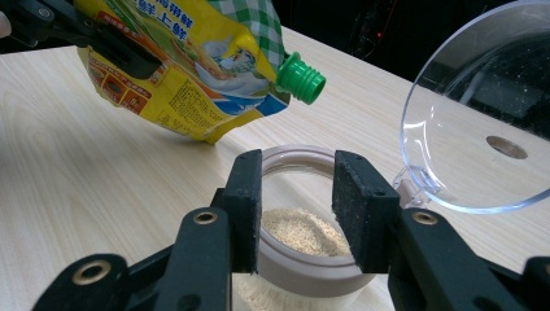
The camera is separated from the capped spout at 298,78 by 6.7 inches.
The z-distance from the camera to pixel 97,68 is 8.3 inches.
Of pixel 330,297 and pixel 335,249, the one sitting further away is pixel 335,249.
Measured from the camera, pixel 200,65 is 6.9 inches away.
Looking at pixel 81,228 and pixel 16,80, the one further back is pixel 16,80.
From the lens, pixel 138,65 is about 7.7 inches away.
